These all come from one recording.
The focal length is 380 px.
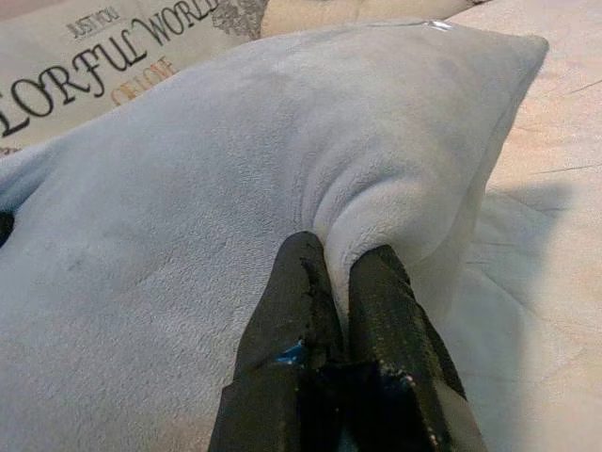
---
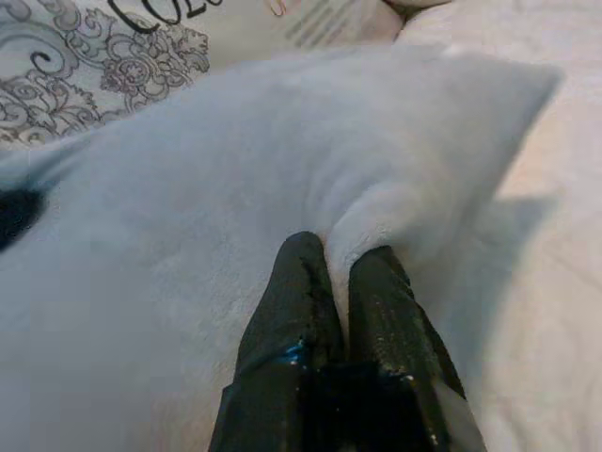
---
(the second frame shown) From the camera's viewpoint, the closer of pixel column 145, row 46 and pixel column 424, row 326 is pixel column 424, row 326.
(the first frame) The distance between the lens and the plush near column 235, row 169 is 4.8 inches.
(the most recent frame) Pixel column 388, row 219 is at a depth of 3.3 inches.
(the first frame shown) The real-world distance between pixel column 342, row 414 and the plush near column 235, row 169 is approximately 3.2 inches.
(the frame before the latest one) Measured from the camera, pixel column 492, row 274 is 12.1 inches away.
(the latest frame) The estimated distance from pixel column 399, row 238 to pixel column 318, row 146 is 2.1 inches.
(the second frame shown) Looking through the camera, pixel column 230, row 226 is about 5.1 inches away.
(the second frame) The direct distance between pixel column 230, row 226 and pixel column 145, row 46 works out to 15.4 inches.
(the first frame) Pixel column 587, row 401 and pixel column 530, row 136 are 12.2 inches apart.
